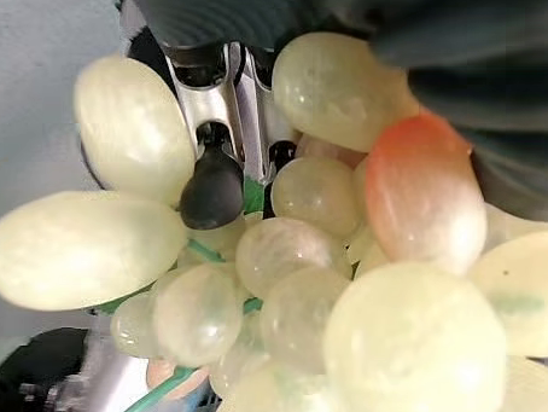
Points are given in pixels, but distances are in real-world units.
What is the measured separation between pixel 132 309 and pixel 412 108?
87 millimetres

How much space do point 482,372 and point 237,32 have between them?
0.08 metres

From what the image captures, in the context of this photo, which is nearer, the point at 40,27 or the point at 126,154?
the point at 126,154

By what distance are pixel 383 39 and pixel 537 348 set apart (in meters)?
0.07

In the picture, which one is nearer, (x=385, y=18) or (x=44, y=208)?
(x=385, y=18)

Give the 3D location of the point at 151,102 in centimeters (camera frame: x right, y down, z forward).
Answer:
(-2.9, -2.4, 9.9)

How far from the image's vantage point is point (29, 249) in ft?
0.27

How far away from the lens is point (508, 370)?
0.07 m

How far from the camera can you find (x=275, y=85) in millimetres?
91

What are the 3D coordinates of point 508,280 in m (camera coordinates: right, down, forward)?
(0.050, 0.016, 0.075)

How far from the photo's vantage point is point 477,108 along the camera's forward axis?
5.7 centimetres

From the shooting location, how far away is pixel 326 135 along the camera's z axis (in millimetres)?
94

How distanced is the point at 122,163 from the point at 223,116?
29mm

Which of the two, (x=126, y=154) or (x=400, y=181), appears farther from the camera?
(x=126, y=154)

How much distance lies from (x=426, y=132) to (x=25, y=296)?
91 millimetres

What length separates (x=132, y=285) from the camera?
9.7 cm

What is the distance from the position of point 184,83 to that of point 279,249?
0.153 ft

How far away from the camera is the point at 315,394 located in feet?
0.27

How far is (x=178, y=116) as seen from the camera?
103 millimetres

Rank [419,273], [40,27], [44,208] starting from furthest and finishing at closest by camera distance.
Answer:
1. [40,27]
2. [44,208]
3. [419,273]

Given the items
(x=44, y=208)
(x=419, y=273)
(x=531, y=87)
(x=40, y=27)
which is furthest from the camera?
(x=40, y=27)

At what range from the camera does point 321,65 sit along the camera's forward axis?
0.279ft

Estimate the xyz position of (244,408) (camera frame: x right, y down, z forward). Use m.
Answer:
(-0.007, 0.048, 0.087)
